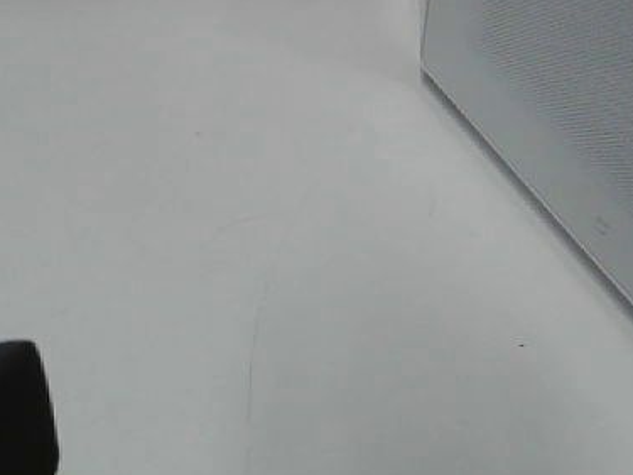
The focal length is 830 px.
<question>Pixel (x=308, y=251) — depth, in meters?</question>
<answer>0.457 m</answer>
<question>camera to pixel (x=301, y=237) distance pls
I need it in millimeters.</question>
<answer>463 mm</answer>
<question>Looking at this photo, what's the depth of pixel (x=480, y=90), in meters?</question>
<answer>0.484 m</answer>
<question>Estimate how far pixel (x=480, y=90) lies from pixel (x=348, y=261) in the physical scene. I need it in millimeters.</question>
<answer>131 mm</answer>
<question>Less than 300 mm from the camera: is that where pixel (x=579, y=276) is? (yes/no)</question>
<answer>no</answer>
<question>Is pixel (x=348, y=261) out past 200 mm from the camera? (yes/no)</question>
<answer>yes</answer>
